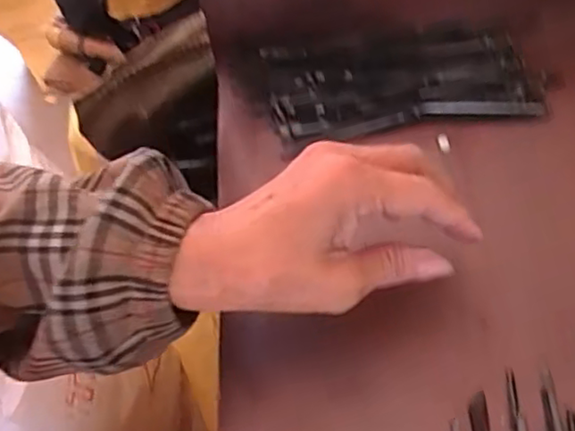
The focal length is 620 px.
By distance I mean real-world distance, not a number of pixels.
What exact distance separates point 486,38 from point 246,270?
28.7cm

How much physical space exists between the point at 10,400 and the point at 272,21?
349mm

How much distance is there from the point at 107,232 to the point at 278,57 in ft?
0.774

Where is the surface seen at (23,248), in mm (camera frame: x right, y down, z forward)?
(-117, 15, 300)

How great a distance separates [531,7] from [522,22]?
0.52 inches

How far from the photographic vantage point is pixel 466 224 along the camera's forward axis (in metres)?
0.305

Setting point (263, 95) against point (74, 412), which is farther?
point (74, 412)

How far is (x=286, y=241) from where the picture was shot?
0.279m

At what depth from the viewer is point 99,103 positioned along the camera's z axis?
528 mm

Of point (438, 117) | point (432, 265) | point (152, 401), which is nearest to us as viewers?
point (432, 265)

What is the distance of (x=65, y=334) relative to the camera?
0.940 ft

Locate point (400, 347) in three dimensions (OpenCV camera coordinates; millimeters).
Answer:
(61, 72, 332)

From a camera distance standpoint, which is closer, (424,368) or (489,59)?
(424,368)

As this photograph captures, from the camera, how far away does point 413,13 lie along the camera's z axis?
0.458m

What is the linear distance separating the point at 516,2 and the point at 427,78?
0.288 feet

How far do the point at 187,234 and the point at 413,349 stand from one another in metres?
0.135

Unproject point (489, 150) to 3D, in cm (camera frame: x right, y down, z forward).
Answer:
(14.0, -4.5, 41.7)

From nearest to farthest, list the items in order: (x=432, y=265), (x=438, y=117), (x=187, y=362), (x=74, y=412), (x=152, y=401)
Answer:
(x=432, y=265), (x=438, y=117), (x=74, y=412), (x=152, y=401), (x=187, y=362)

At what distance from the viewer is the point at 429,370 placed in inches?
12.62

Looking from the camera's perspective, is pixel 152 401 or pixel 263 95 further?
pixel 152 401

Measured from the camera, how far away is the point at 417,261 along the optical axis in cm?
30.9

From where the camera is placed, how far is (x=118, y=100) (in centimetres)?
54.1

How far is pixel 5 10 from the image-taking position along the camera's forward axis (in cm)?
164.3
